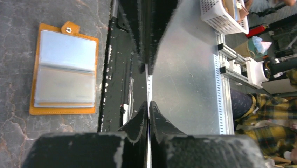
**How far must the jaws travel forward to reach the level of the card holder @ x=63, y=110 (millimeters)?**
53 mm

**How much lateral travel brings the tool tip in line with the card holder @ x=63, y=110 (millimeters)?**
151 mm to the left

